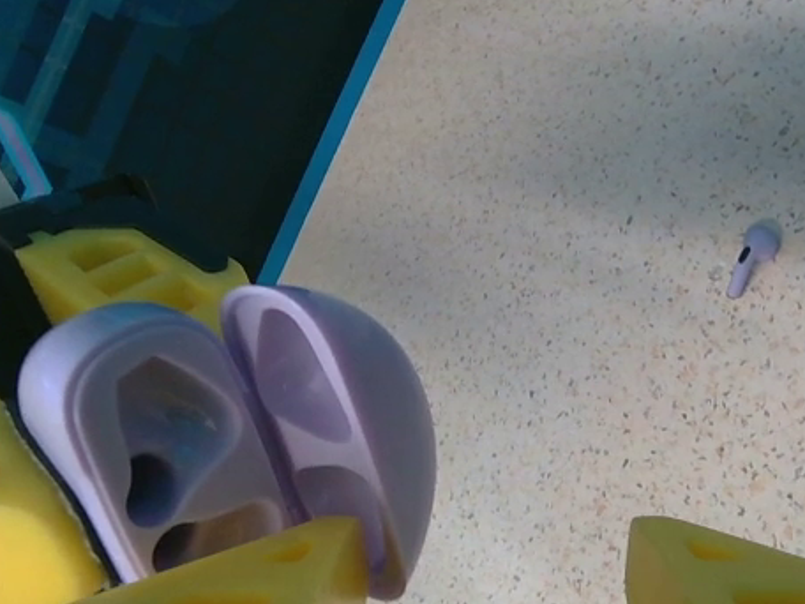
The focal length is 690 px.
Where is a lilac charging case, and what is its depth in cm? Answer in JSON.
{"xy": [193, 444], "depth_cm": 8.4}
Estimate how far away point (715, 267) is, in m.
0.313
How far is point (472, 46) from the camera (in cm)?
54.6
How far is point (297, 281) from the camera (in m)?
0.640
